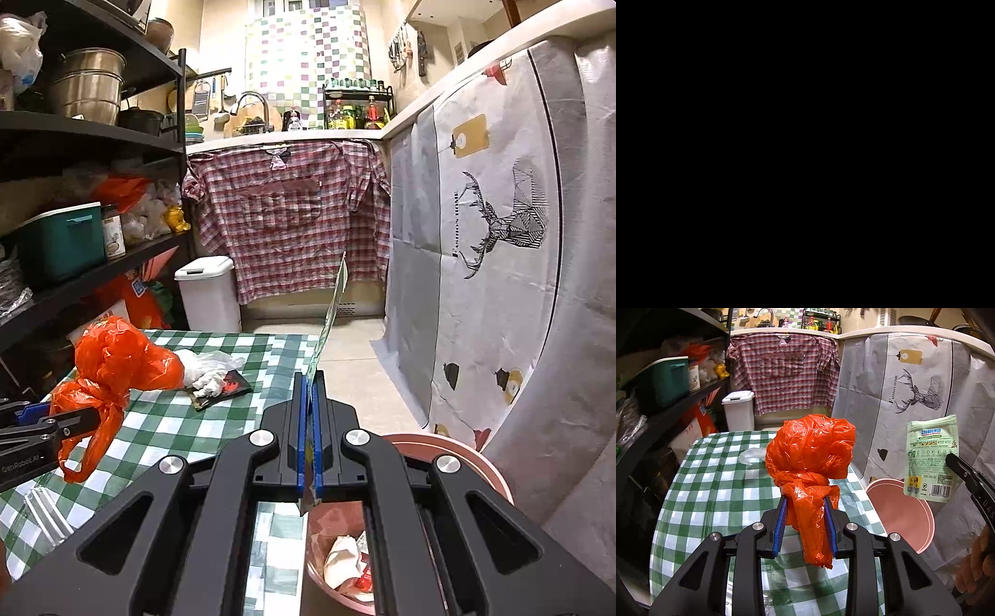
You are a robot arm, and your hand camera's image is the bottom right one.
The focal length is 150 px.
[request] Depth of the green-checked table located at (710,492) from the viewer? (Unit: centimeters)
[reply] 26.1cm
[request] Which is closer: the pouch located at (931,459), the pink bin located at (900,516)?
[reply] the pouch
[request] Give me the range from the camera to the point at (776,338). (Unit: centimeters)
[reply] 72.5cm
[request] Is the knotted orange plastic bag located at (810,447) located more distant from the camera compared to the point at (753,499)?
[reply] no
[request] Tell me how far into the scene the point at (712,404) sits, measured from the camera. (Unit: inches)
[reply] 31.0in
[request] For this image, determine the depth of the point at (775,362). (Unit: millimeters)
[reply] 843mm
